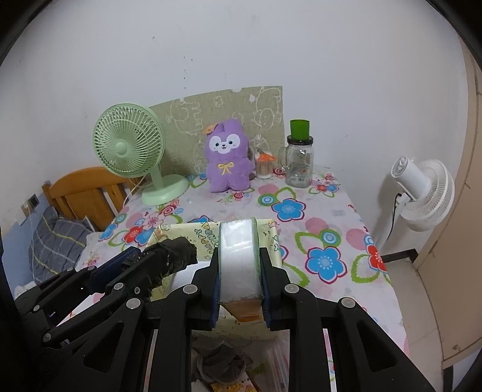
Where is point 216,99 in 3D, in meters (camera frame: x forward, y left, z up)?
(0.513, 0.072, 0.339)

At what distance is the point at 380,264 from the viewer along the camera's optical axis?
0.883 ft

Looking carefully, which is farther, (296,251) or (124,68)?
(124,68)

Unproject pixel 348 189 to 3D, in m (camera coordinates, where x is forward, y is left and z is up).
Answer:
(0.654, -0.439, 0.070)

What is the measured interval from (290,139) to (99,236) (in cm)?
80.0

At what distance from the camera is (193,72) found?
45.7 cm

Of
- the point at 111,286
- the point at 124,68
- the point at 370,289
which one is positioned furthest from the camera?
the point at 124,68

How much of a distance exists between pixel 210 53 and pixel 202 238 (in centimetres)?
53.3

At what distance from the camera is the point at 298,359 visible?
4.0 centimetres

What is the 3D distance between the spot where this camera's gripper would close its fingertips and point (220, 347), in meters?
0.16

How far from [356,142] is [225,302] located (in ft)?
2.24

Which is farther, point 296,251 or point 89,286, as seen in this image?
point 296,251

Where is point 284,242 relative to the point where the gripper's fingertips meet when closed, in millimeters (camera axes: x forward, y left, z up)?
(231, -88, -34)

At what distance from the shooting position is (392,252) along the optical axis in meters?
0.91

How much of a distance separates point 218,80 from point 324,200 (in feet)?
1.55

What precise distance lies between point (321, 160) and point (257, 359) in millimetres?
617

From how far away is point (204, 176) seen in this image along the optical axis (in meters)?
0.64

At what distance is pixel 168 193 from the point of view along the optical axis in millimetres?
545

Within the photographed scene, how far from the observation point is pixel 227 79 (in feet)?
1.55

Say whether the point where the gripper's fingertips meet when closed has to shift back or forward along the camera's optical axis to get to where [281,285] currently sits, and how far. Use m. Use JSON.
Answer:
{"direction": "back", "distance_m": 0.047}

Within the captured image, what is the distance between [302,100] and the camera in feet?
1.61

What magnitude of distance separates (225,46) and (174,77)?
190 mm

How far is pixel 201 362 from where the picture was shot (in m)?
0.16

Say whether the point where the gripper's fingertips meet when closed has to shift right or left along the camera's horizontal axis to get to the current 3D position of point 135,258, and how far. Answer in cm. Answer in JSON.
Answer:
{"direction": "left", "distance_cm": 8.7}

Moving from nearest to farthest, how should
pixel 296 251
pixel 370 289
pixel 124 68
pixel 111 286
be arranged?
pixel 111 286 → pixel 370 289 → pixel 296 251 → pixel 124 68

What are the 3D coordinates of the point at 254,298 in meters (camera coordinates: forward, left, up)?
(0.082, -0.007, -0.044)

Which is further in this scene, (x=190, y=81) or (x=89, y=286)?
(x=190, y=81)
